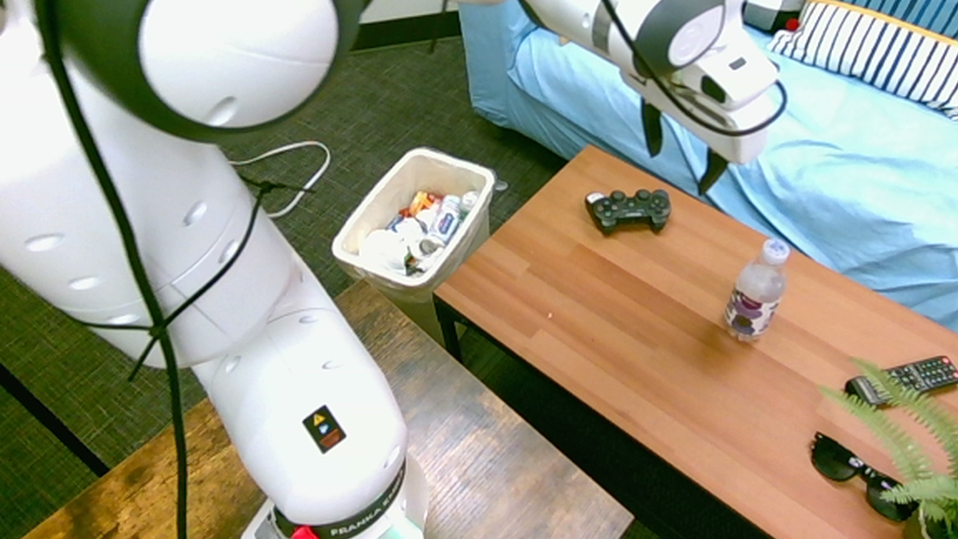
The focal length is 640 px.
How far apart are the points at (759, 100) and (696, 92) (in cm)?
7.1
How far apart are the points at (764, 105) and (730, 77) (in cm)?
5.1
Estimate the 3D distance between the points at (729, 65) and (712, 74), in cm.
1.9
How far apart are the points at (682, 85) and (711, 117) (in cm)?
4.5
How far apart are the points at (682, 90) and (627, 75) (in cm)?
9.4
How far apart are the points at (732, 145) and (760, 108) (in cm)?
5.1
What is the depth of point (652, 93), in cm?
75.5
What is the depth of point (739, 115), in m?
0.63
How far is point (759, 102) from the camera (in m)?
0.64
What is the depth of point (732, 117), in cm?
64.0
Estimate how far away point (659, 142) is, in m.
0.82
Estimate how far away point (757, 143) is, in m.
0.66
